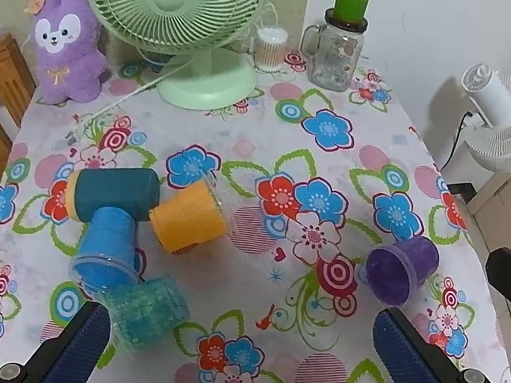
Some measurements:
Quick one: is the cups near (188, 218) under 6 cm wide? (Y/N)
N
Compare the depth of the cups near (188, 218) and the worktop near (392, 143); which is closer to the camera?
The nearer one is the cups.
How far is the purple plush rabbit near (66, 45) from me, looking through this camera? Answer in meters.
It's about 0.406 m away.
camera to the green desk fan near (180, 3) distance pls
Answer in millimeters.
The depth is 290 mm.
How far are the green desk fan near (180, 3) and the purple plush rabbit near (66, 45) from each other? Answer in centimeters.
Estimated: 24.8 cm.
